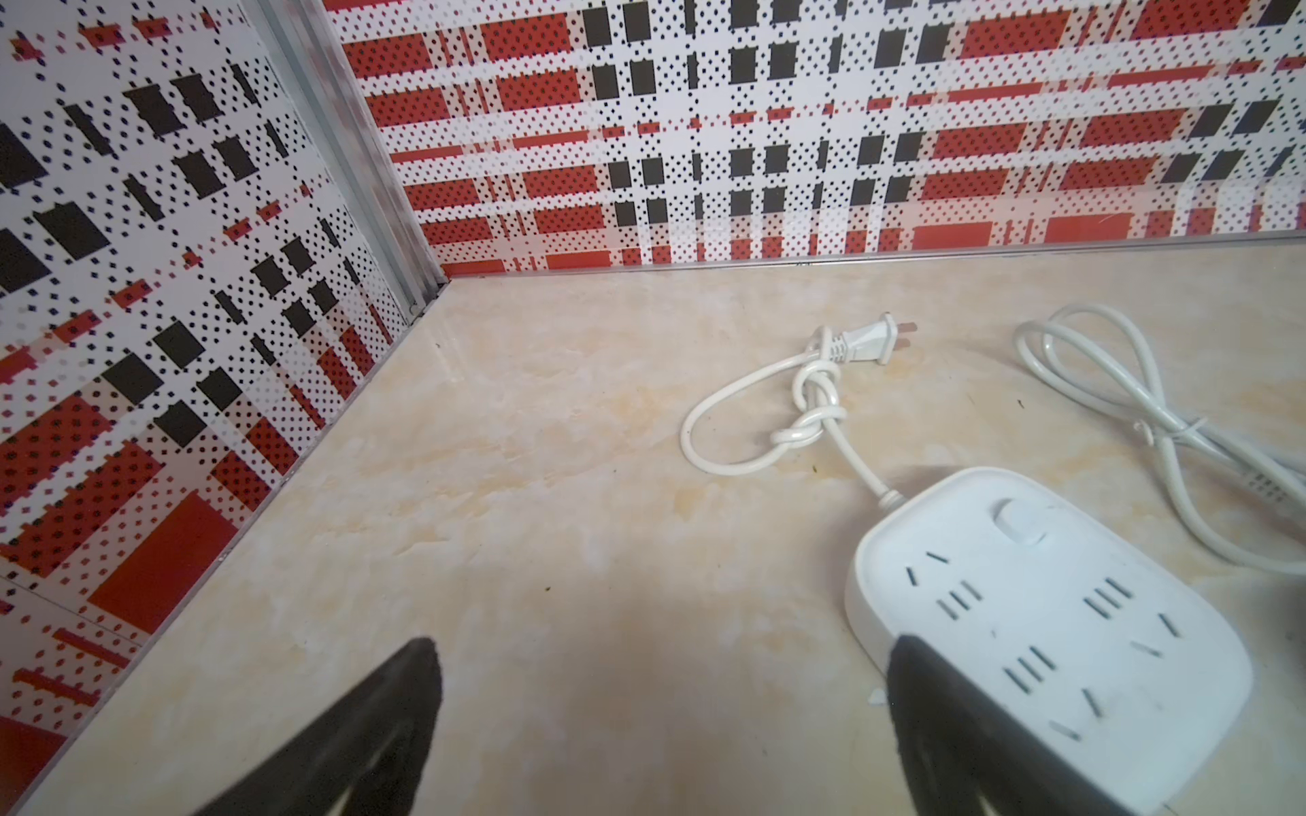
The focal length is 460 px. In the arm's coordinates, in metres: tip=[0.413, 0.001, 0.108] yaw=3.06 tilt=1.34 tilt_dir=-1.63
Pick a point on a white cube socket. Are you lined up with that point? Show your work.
White cube socket: pixel (1025, 621)
Going straight down, the gripper lands at: (692, 798)
Gap right in the image ≈ 0.119 m
Gap up in the image ≈ 0.034 m
Image right, in the arm's axes = (cos(yaw), sin(yaw)) = (cos(3.06), sin(3.06)) = (-0.997, 0.082)
Image up, in the arm's axes = (-sin(yaw), cos(yaw)) = (-0.082, -0.997)
Move = gap right × image right + gap up × image up = 0.119 × (-0.997, 0.082) + 0.034 × (-0.082, -0.997) = (-0.121, -0.024) m
New position = tip + move = (0.413, 0.001) + (-0.121, -0.024) = (0.292, -0.023) m
Distance to move = √((-0.121)² + (-0.024)²) = 0.123 m
Lined up (within 0.02 m)? 0.123 ≥ 0.02, so no
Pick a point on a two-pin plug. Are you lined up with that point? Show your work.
Two-pin plug: pixel (866, 342)
Going straight down, the gripper lands at: (692, 798)
Gap right in the image ≈ 0.123 m
Gap up in the image ≈ 0.200 m
Image right, in the arm's axes = (cos(yaw), sin(yaw)) = (cos(3.06), sin(3.06)) = (-0.997, 0.082)
Image up, in the arm's axes = (-sin(yaw), cos(yaw)) = (-0.082, -0.997)
Move = gap right × image right + gap up × image up = 0.123 × (-0.997, 0.082) + 0.200 × (-0.082, -0.997) = (-0.139, -0.189) m
New position = tip + move = (0.413, 0.001) + (-0.139, -0.189) = (0.274, -0.188) m
Distance to move = √((-0.139)² + (-0.189)²) = 0.235 m
Lined up (within 0.02 m)? 0.235 ≥ 0.02, so no
